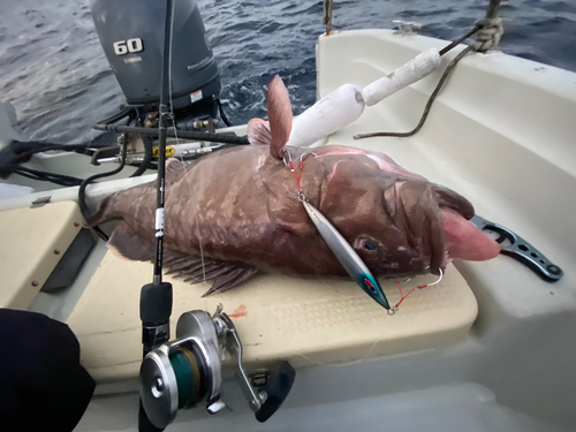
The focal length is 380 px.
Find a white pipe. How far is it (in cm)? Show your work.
Position in the image: (356, 100)
Edge pixels: (288, 141), (439, 55)
Size in the image = sqrt((439 - 288)^2 + (141 - 55)^2) = 174 px
Real size ≈ 45.5 cm
Depth = focal length * real size / size in the image = 380 * 45.5 / 174 = 99.4 cm
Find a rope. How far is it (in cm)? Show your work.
Position in the image: (480, 45)
Edge pixels: (363, 138), (500, 19)
Size in the image = sqrt((500 - 363)^2 + (138 - 19)^2) = 181 px
Real size ≈ 44.8 cm
Depth = focal length * real size / size in the image = 380 * 44.8 / 181 = 94.1 cm
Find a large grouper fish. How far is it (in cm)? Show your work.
Position in the image: (275, 225)
Edge pixels: (99, 207), (472, 214)
Size in the image = sqrt((472 - 99)^2 + (214 - 207)^2) = 373 px
Real size ≈ 60.8 cm
Depth = focal length * real size / size in the image = 380 * 60.8 / 373 = 61.9 cm
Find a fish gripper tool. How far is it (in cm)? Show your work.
Position in the image: (521, 250)
Edge pixels: (474, 217), (560, 278)
Size in the image = sqrt((560 - 474)^2 + (278 - 217)^2) = 105 px
Real size ≈ 18.1 cm
Depth = focal length * real size / size in the image = 380 * 18.1 / 105 = 65.5 cm
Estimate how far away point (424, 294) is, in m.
0.641
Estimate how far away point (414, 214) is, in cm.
54.5
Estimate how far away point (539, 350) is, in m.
0.619
